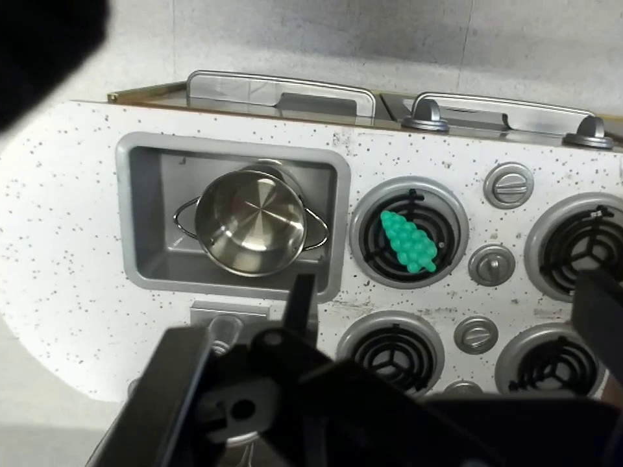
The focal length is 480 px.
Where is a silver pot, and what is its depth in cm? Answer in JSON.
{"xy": [251, 223], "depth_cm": 58.3}
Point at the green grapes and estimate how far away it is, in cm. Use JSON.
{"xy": [408, 243], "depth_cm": 49.9}
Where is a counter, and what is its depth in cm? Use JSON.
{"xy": [54, 227], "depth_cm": 54.1}
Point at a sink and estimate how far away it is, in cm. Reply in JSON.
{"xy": [126, 213], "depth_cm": 53.5}
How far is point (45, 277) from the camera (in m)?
0.563
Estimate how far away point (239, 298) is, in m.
0.572
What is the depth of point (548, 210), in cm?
52.7
